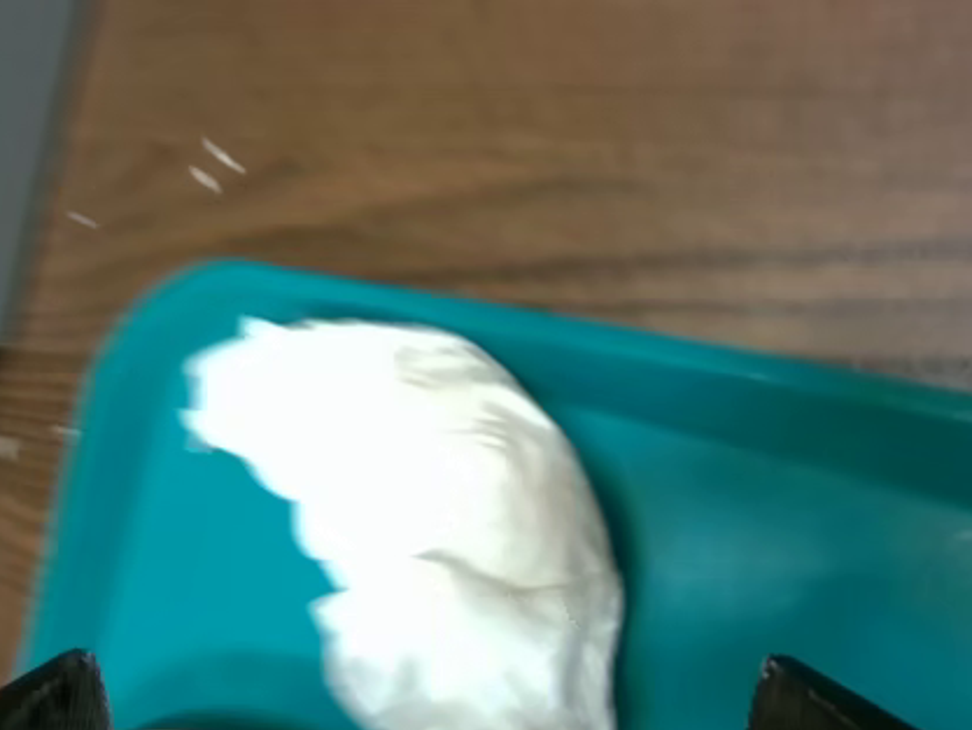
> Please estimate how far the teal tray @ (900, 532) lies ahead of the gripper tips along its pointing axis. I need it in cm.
Along the tool axis, the teal tray @ (900, 532) sits beyond the tool tip by 3.9 centimetres.
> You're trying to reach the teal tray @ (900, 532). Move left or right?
For alignment with the teal tray @ (900, 532), the direction of travel is right.
